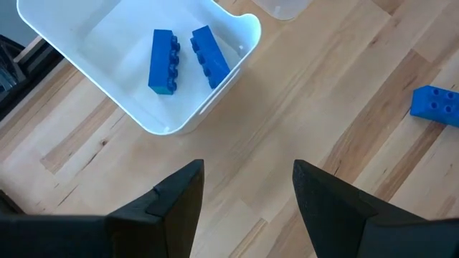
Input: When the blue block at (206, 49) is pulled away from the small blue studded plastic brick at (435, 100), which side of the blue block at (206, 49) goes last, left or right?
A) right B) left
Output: A
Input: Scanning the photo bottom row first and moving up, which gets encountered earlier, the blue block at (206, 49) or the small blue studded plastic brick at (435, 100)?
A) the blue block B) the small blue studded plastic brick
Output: B
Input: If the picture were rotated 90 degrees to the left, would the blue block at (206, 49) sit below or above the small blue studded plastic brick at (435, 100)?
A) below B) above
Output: A
